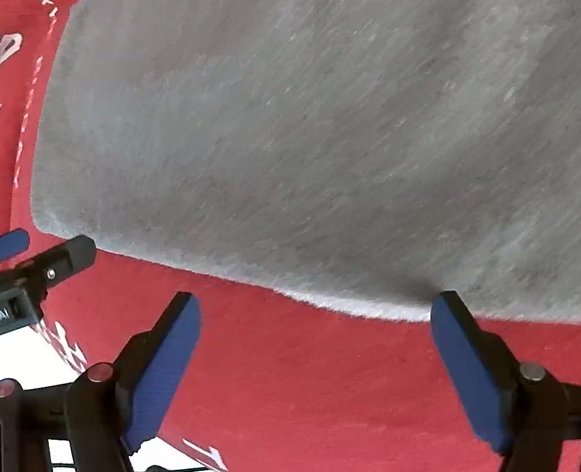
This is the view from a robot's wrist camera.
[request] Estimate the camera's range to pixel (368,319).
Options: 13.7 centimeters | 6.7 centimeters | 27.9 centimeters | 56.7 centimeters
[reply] 13.7 centimeters
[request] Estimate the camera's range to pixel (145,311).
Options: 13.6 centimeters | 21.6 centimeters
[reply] 21.6 centimeters
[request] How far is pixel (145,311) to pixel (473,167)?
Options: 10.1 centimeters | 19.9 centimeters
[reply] 19.9 centimeters
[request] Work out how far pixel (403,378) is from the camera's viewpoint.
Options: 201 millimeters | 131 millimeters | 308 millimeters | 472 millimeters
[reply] 131 millimeters
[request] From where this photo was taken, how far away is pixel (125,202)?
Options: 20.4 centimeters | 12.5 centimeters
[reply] 20.4 centimeters
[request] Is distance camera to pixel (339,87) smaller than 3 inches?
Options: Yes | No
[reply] No
